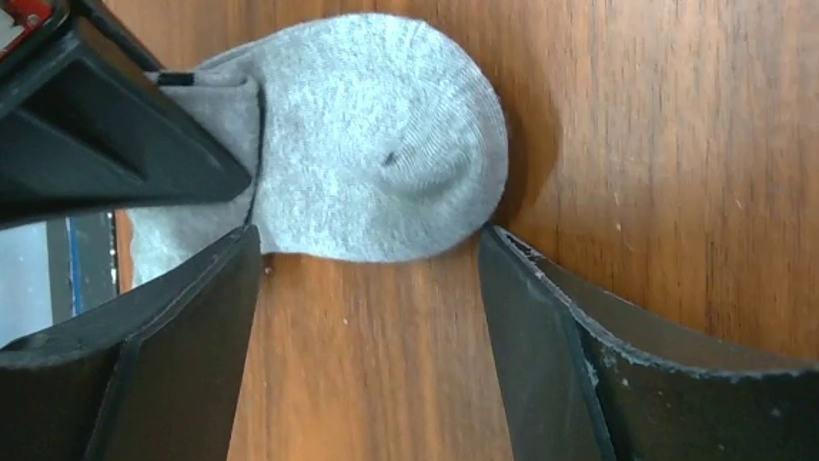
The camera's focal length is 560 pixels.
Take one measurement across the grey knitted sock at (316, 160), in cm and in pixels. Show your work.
Physical span ≈ 7.3 cm
Edges: (306, 25), (324, 256)
Apparent span = √((324 − 306)² + (256 − 25)²) = 232 px
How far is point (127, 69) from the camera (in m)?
0.15
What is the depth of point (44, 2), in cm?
13.5
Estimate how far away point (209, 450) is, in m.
0.10
